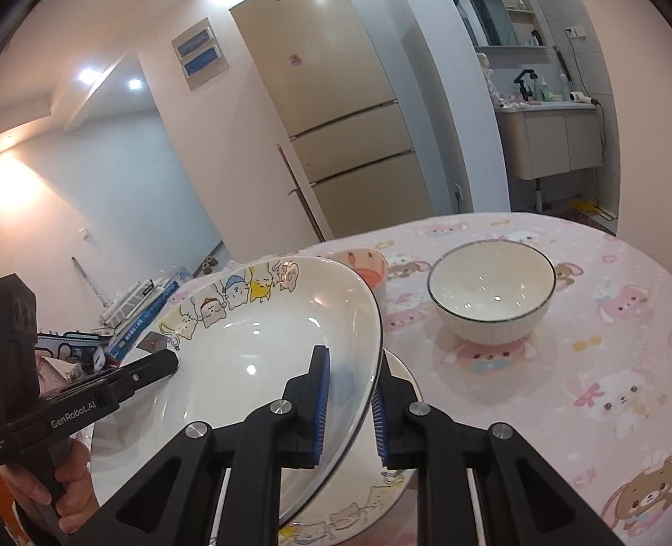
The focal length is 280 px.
1. Which is farther away in this picture, the white dark-rimmed bowl at [491, 294] or the spot at pixel [117, 337]?
the spot at pixel [117, 337]
2. farther from camera: the spot at pixel [131, 291] than the spot at pixel [299, 223]? Reply YES or NO.
NO
3. More than 30 cm between the camera and the spot at pixel [173, 288]? Reply YES or NO.
YES
